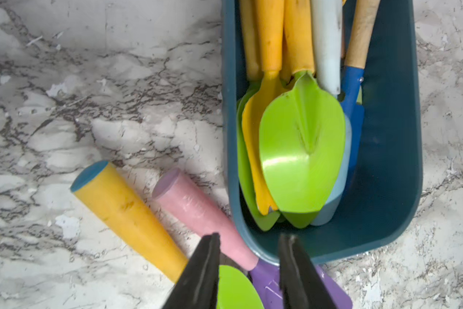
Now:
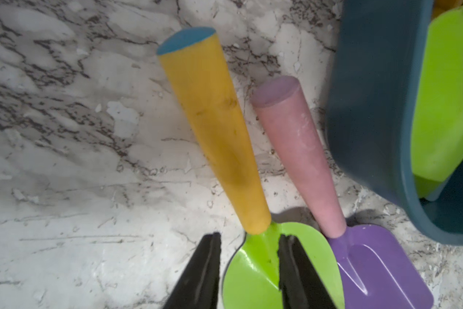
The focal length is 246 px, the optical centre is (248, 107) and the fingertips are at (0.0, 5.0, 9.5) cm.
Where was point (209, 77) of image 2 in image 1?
[105, 197]
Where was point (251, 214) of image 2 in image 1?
[170, 271]
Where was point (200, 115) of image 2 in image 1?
[107, 219]
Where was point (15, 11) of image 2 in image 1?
out of view
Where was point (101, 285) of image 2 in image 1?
out of view
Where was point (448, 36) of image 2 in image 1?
[280, 115]
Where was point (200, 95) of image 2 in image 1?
[102, 209]
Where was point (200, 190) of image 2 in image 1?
[136, 259]
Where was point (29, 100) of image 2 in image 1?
[2, 232]
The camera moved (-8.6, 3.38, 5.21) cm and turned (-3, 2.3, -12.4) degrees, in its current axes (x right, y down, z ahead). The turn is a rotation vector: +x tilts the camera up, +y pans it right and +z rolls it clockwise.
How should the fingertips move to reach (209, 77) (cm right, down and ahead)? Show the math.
In image 1: (105, 197)
Lens distortion: small
Without the rotation = (105, 197) rotated by (3, -2.3, 12.4) degrees = (79, 151)
Shift in x = 79 - 209 = -130 px
Pixels from centre = 79 - 248 = -169 px
Depth = (focal length · move right - pixels from centre · move ahead) / shift = (246 · (-8.6) - (-169) · 5.21) / (-130) = (-2115.6 - (-880.49)) / (-130) = -1235.11 / (-130) = 9.5 cm
Right of the camera = (x - centre x) · depth / focal length = (209 - 248) · 9.5 / 246 = -1.5 cm
Down from the camera = (y - centre y) · depth / focal length = (77 - 107) · 9.5 / 246 = -1.2 cm
Offset = (right, down, depth) - fingertips = (-1.5, -1.2, 9.5) - (0.0, 5.0, 9.5) = (-1.5, -6.2, 0.0) cm
Would closing now pinch that exact spot? no
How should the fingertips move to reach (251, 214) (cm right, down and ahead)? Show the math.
In image 1: (170, 271)
Lens distortion: small
Without the rotation = (170, 271) rotated by (3, -2.3, 12.4) degrees = (130, 235)
Shift in x = 130 - 251 = -121 px
Pixels from centre = 130 - 248 = -118 px
Depth = (focal length · move right - pixels from centre · move ahead) / shift = (246 · (-8.6) - (-118) · 5.21) / (-121) = (-2115.6 - (-614.78)) / (-121) = -1500.82 / (-121) = 12.4 cm
Right of the camera ≈ 0.2 cm
Down from the camera ≈ 5.1 cm
Offset = (right, down, depth) - fingertips = (0.2, 5.1, 12.4) - (0.0, 5.0, 9.5) = (0.2, 0.1, 2.9) cm
Would closing now pinch that exact spot? no
